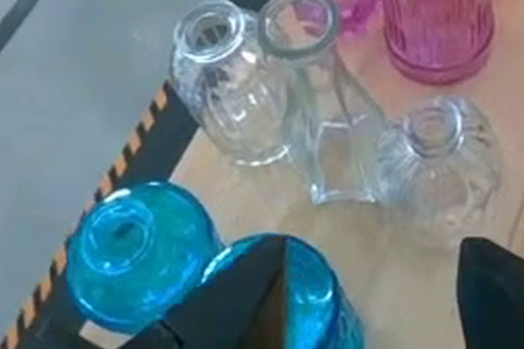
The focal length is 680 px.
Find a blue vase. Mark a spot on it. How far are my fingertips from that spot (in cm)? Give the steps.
Where the fingertips would meet: pixel (383, 269), depth ≈ 11.0 cm
Blue vase: pixel (142, 246), depth ≈ 28.6 cm
Forward = object depth - fingertip depth = 28.6 - 11.0 = 17.6 cm
Right of the fingertips ≈ -8.6 cm
Down from the fingertips ≈ 2.1 cm
Total distance = sqrt(forward^2 + right^2 + down^2) = sqrt(17.6^2 + (-8.6)^2 + 2.1^2) = 19.7 cm
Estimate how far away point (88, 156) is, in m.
1.65
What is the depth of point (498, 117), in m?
0.38
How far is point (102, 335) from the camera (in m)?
0.33
